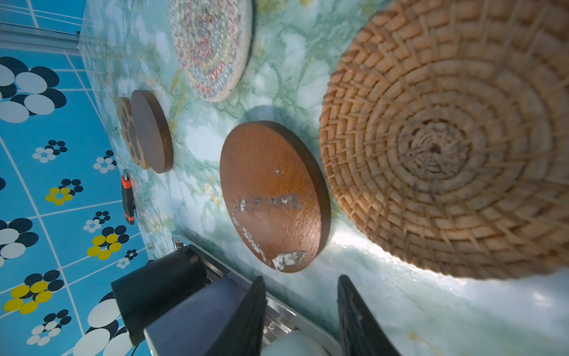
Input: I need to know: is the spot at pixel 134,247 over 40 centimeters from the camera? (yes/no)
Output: yes
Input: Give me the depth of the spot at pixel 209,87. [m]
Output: 0.16 meters
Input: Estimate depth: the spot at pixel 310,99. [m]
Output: 0.11 meters
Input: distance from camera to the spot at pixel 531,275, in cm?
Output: 7 centimeters
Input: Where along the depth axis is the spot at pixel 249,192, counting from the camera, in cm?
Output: 16 centimeters
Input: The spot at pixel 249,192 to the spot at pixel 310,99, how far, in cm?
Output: 8 centimeters
